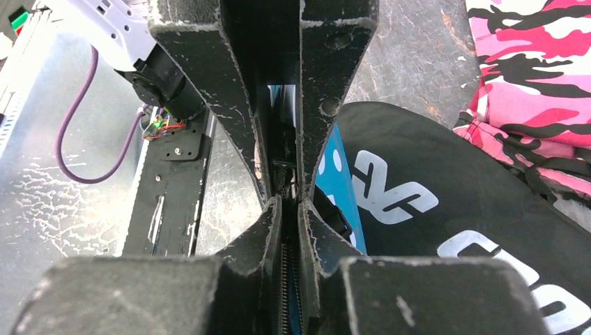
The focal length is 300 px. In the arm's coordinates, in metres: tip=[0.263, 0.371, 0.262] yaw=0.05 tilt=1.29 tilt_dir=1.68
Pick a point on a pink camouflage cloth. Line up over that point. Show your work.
Pink camouflage cloth: at (524, 121)
Where the gripper would land: (334, 257)
Error right in the image ≈ 0.223 m
Error up in the image ≈ 0.134 m
Image right, in the arm's axes = (cos(yaw), sin(yaw)) = (cos(0.05), sin(0.05)) = (0.999, 0.050)
Image up, in the arm's axes = (-sin(yaw), cos(yaw)) = (-0.050, 0.999)
Move = error right * image right + error up * image up = 0.223 * (0.999, 0.050) + 0.134 * (-0.050, 0.999) = (0.216, 0.145) m
Goal = tip + move = (0.263, 0.371) + (0.216, 0.145) = (0.479, 0.516) m
Distance to move = sqrt(0.216^2 + 0.145^2) = 0.260 m
Lined up before the move (within 0.02 m)? 0.260 >= 0.02, so no
